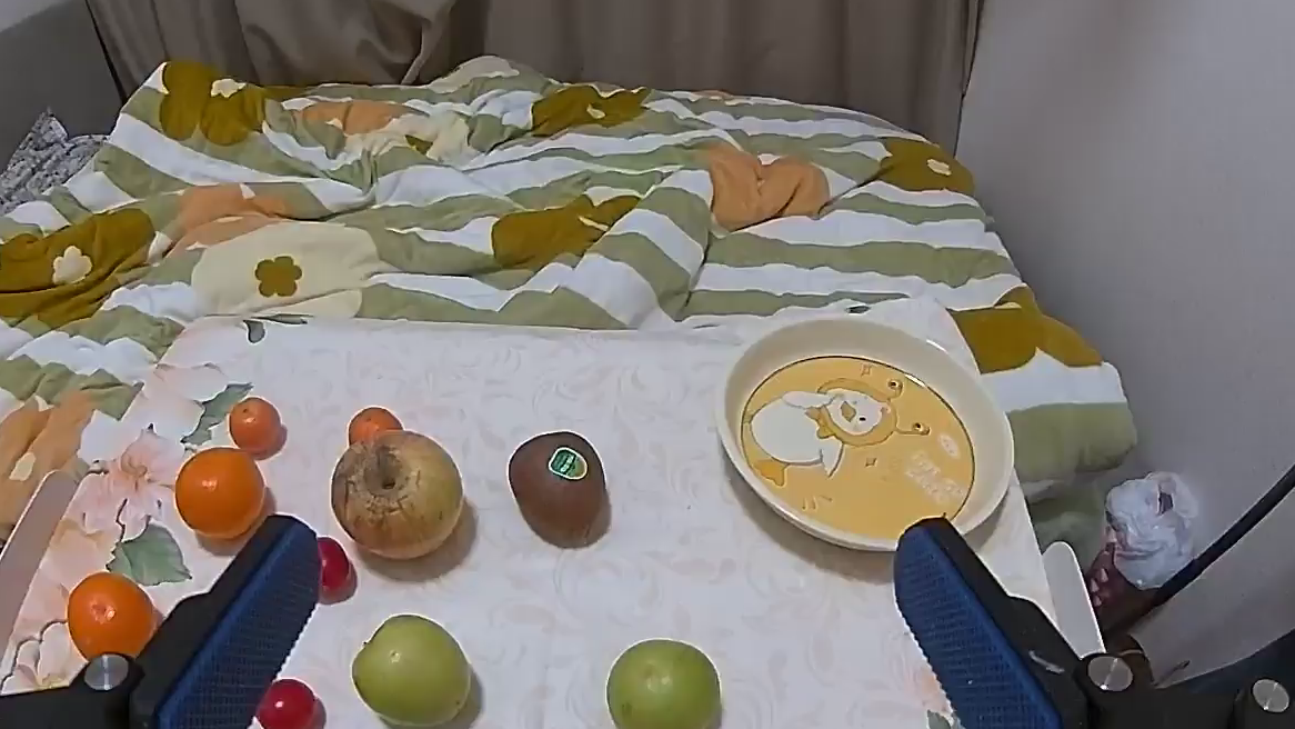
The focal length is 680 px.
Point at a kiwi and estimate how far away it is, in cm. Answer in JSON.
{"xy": [559, 488], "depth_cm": 36.7}
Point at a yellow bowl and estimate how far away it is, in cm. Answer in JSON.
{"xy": [864, 449], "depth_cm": 42.4}
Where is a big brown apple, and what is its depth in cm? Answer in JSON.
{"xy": [398, 497], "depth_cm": 34.0}
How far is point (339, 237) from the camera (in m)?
0.897
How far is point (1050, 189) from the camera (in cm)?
101.2
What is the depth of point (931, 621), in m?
0.093
